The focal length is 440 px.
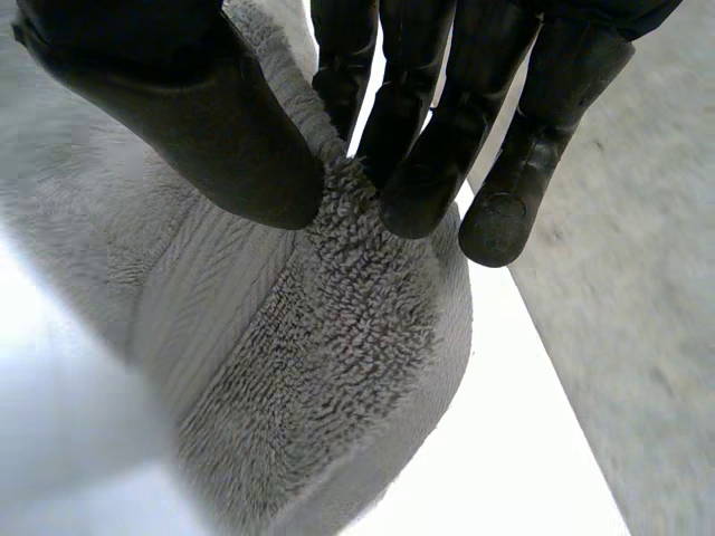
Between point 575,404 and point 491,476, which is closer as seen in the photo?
point 491,476

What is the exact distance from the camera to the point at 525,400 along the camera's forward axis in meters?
0.474

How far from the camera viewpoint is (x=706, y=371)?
0.475m

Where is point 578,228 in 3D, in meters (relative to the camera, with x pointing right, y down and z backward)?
(0.283, -0.045, -0.553)

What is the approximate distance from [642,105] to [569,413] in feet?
1.235

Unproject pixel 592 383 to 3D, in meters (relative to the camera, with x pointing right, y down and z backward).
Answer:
(0.300, 0.150, -0.548)

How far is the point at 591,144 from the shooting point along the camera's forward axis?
1.770 feet

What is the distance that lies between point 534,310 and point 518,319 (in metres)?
0.050

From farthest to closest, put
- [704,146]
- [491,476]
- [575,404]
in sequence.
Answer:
[575,404]
[704,146]
[491,476]

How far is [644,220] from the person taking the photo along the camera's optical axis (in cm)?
50.6

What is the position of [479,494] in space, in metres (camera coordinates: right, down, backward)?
(0.101, 0.185, -0.351)

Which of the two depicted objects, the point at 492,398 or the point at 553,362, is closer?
the point at 492,398

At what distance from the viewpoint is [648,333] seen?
0.508 m

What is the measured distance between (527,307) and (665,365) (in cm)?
16.4

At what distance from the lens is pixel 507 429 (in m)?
0.420

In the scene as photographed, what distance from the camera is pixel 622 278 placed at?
523 millimetres

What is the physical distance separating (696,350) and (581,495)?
203mm

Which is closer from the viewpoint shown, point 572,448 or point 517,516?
point 517,516

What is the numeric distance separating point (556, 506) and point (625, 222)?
0.325 m

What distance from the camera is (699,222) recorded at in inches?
18.66

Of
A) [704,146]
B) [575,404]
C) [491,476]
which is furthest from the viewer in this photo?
[575,404]

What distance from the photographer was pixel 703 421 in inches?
18.82

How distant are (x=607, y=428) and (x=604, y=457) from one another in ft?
0.121
